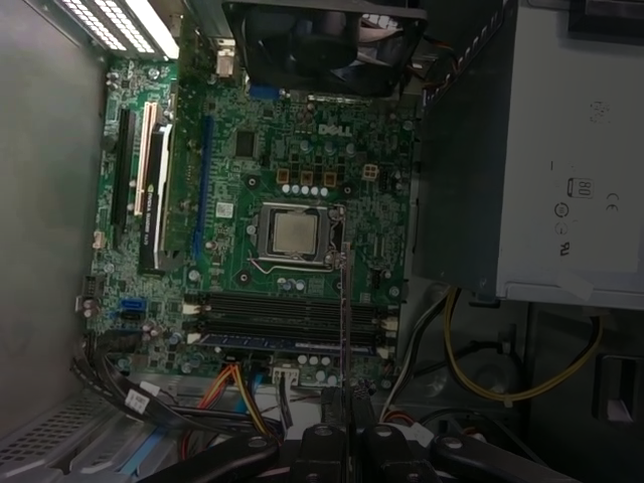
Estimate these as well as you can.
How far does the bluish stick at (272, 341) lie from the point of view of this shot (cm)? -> approximately 29.5 centimeters
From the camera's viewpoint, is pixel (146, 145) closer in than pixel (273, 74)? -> no
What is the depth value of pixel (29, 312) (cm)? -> approximately 24.9 centimeters
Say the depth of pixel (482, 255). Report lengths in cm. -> approximately 19.1 centimeters
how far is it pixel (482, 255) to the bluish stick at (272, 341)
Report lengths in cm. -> approximately 16.7 centimeters
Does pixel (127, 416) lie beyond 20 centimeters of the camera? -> yes
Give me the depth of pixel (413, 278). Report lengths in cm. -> approximately 32.4 centimeters
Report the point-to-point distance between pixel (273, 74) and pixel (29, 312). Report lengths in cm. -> approximately 21.4 centimeters
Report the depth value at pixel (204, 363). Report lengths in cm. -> approximately 30.9 centimeters
